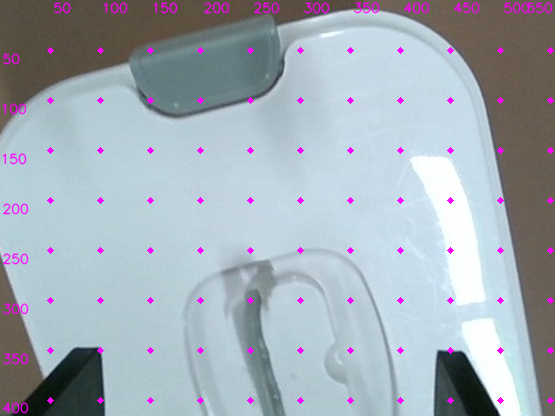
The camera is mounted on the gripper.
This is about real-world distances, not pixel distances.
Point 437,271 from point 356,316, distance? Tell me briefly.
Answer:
Going straight from point 437,271 to point 356,316 covers 4.6 cm.
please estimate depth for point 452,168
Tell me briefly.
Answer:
Point 452,168 is at a depth of 25.9 cm.
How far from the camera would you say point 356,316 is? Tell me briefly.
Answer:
Along the camera's viewing axis, point 356,316 is 28.1 cm out.
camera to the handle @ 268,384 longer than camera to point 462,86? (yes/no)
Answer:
Yes.
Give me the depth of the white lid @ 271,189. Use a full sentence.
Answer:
The distance between the lens and the white lid @ 271,189 is 26.0 cm.
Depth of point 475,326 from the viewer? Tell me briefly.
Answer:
The range from the camera to point 475,326 is 28.4 cm.
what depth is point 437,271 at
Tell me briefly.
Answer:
The distance between the lens and point 437,271 is 27.4 cm.
